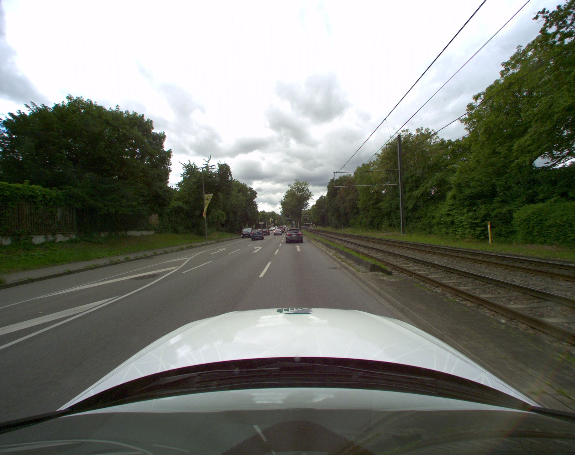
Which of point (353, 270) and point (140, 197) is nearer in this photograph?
point (353, 270)

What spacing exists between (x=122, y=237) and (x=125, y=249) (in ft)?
13.7

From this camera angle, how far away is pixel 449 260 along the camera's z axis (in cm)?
918

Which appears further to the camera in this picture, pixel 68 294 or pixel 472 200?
pixel 472 200

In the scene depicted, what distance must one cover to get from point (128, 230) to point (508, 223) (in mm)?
30484

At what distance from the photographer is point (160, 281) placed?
21.7 feet

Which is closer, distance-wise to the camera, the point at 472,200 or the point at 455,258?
the point at 455,258

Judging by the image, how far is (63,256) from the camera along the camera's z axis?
12.1 m

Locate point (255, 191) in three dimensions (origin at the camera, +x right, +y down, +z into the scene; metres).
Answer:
(-10.47, -9.93, 62.94)

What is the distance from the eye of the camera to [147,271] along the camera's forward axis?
334 inches

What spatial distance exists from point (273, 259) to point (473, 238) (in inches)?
588

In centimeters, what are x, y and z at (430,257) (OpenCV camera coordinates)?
(657, 144, 1019)

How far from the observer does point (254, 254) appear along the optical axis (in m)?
12.8

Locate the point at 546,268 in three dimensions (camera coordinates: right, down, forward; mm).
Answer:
(8574, 1399, 7223)

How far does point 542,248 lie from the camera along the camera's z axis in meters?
9.35

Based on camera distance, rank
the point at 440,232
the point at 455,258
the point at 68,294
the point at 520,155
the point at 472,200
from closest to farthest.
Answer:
the point at 68,294
the point at 455,258
the point at 520,155
the point at 472,200
the point at 440,232

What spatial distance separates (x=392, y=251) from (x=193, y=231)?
29160 mm

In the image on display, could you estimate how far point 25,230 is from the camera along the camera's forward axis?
39.6 feet

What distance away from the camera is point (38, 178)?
14.2m

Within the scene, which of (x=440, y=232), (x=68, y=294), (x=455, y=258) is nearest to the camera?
(x=68, y=294)

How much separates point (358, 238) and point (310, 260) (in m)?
17.0

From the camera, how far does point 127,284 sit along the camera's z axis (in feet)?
21.5

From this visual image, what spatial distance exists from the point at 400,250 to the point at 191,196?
30.8 meters
